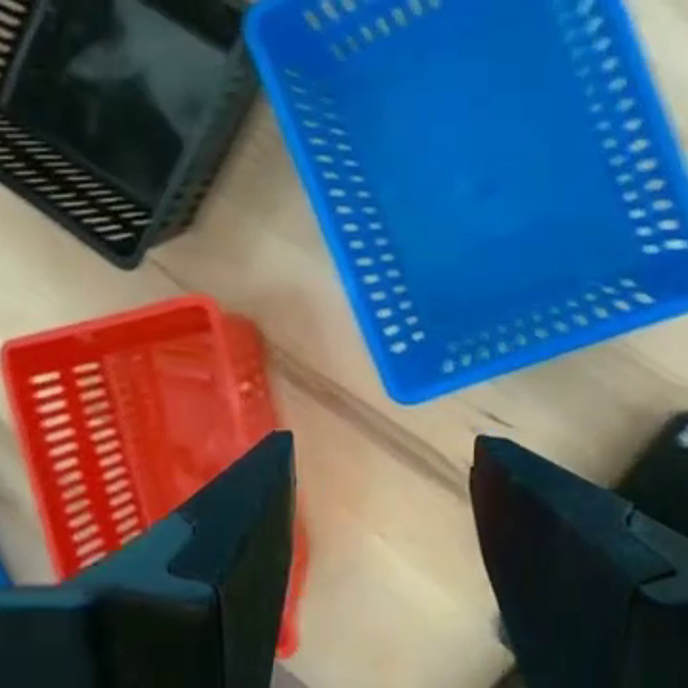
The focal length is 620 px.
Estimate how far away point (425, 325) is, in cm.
27.2
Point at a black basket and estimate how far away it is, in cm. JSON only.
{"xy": [88, 94], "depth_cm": 31.1}
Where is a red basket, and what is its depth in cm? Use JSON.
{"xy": [138, 385], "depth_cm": 32.5}
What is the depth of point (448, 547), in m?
0.293
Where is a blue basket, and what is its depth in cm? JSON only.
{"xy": [482, 144], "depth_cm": 26.0}
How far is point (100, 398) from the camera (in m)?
0.319
